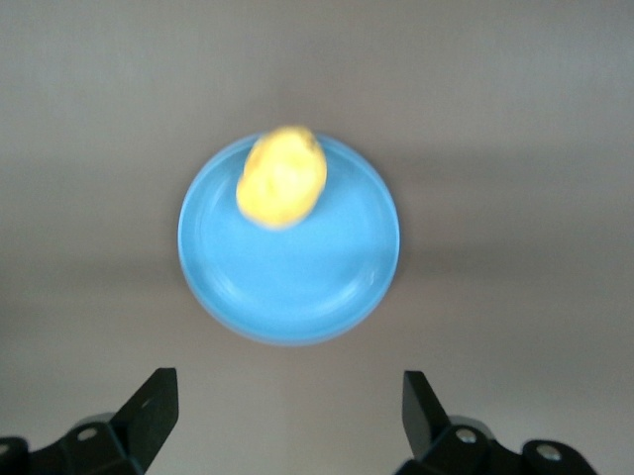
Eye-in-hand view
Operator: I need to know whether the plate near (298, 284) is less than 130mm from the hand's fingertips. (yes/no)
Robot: no
